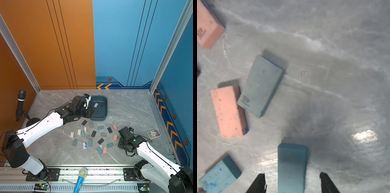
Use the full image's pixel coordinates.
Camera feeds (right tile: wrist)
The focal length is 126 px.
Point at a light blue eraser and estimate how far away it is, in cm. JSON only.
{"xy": [291, 171], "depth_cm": 11.3}
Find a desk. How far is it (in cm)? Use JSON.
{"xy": [389, 77], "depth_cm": 9.4}
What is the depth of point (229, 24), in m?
0.113
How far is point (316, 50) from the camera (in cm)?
10.1
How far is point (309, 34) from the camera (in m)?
0.100
